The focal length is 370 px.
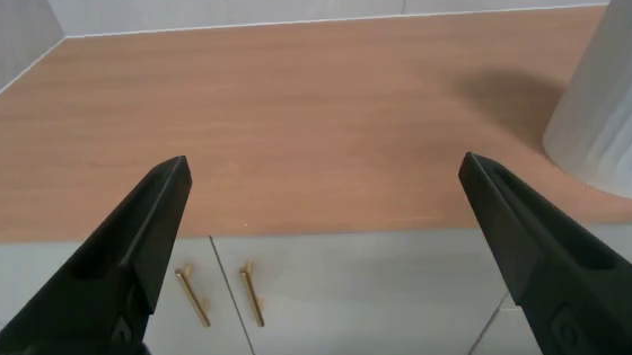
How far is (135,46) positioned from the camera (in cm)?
79.8

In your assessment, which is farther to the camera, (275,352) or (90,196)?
(275,352)

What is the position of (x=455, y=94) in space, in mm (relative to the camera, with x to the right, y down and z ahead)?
(227, -137, 613)

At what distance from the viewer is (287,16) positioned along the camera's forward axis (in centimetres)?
85.6

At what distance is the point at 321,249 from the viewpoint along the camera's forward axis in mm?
462

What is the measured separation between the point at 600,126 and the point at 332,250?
330mm

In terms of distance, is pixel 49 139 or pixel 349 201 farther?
pixel 49 139

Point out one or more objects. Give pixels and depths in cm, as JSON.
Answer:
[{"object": "holder", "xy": [617, 99], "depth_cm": 38.8}]

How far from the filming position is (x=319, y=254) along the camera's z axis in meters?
0.470

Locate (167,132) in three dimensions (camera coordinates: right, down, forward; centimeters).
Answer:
(-22.3, -6.8, 54.3)

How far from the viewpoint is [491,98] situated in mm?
601

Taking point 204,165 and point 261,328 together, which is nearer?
point 204,165

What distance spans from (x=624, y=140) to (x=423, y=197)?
218 millimetres

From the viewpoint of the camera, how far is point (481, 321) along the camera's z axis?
0.643 meters

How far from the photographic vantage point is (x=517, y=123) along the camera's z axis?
0.544 m

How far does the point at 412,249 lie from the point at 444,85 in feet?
1.033

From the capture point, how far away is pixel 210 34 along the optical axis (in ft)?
2.746

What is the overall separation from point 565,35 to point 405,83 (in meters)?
0.407
